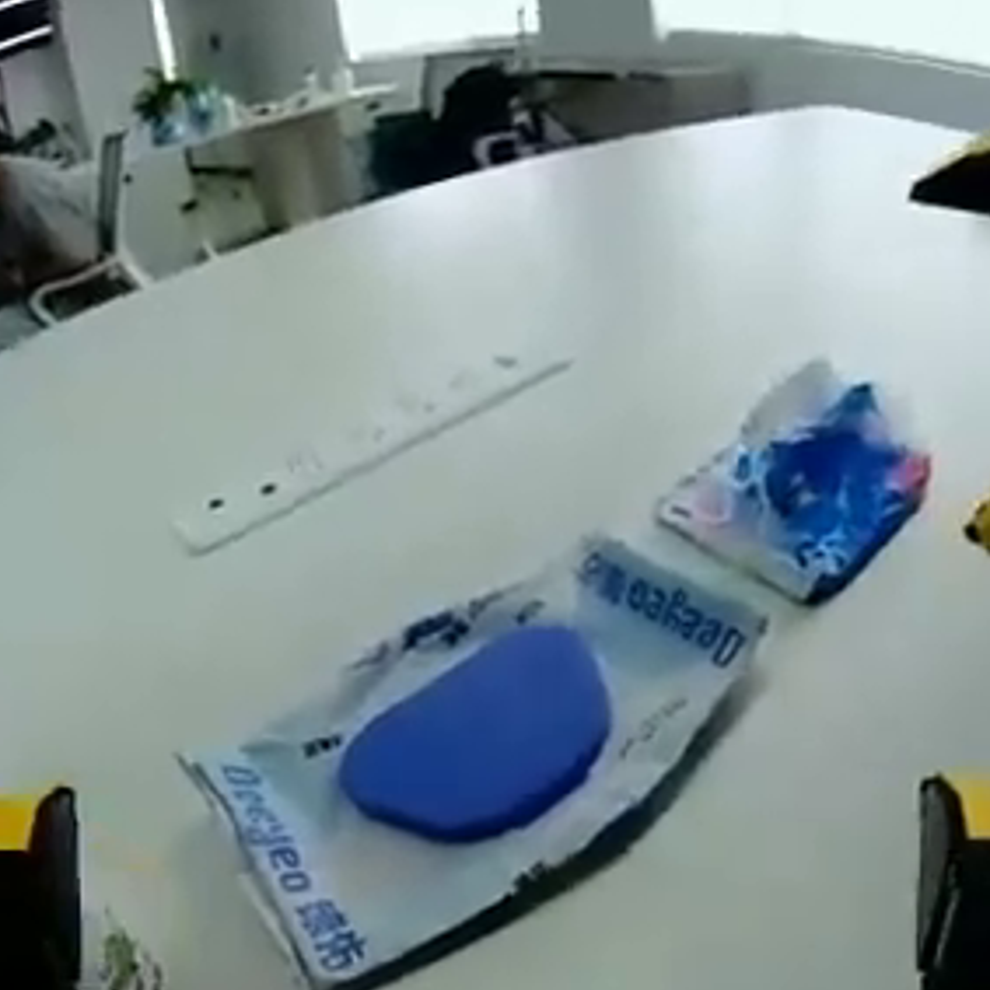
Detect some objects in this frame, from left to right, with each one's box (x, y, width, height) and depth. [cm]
1. office chair: [28, 133, 112, 192]; 190.3 cm
2. green potted plant: [133, 70, 80, 73]; 271.4 cm
3. white power strip: [175, 350, 395, 203]; 49.3 cm
4. blue oval object: [339, 626, 273, 217]; 26.7 cm
5. white blue plastic packet: [658, 360, 273, 245]; 35.6 cm

